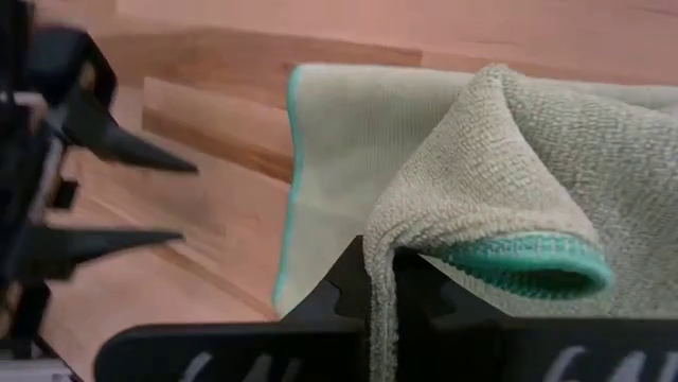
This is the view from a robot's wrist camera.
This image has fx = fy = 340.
- ok so the spot at (140, 47) and the spot at (14, 237), which one is further away from the camera in this shot
- The spot at (140, 47).
- How far from the camera would you say the spot at (99, 30) is?
- 302mm.
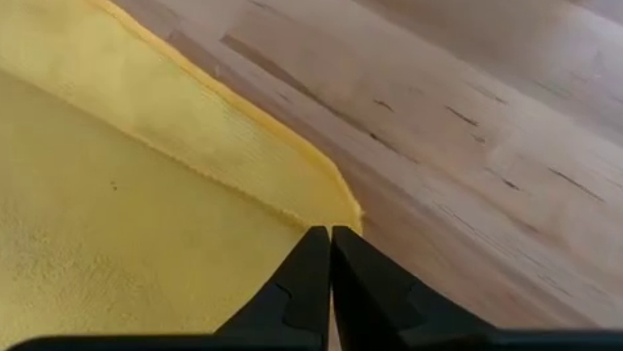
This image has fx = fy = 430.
- ok so the spot at (505, 204) and the spot at (230, 66), which one is further away from the camera in this shot
- The spot at (230, 66).
- How far from the camera would you say the spot at (414, 287) is?
- 72mm.
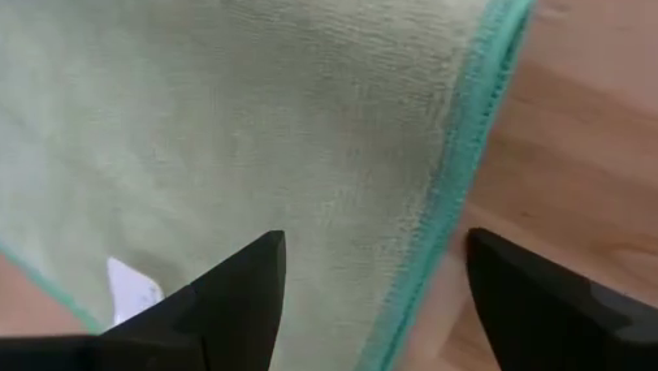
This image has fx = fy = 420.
- How far from the camera would you say the spot at (223, 64) is?
- 128mm.
